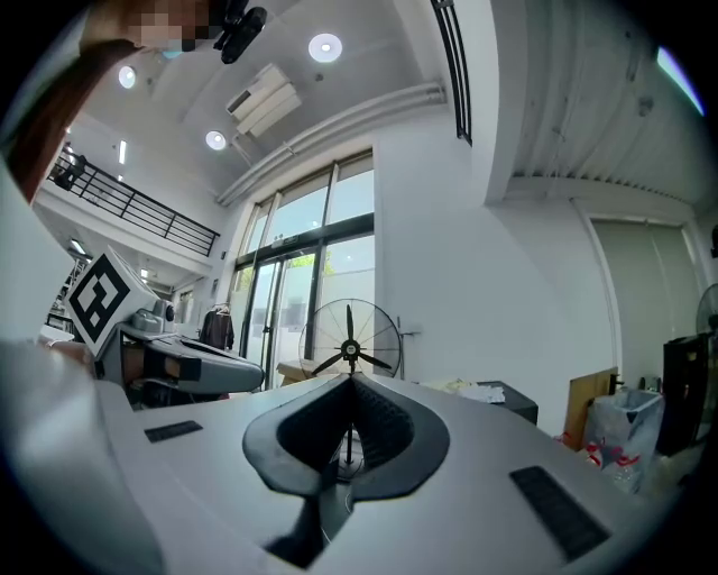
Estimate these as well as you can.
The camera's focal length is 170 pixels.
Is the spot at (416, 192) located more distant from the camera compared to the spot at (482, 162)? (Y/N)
Y

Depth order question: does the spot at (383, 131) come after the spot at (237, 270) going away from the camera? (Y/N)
N

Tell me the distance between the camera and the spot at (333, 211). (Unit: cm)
250

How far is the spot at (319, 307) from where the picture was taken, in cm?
214

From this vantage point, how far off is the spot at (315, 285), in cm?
222

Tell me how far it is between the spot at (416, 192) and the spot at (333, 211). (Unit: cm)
133

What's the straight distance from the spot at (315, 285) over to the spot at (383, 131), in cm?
274

